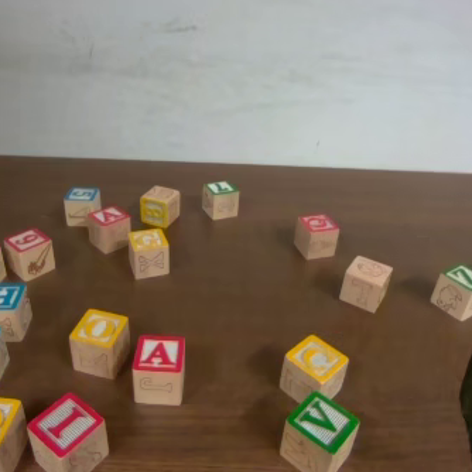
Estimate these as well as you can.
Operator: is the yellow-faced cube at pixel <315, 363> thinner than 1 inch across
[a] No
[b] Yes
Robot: [a]
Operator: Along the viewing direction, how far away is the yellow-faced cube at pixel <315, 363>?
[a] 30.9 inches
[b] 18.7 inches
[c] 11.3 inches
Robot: [c]
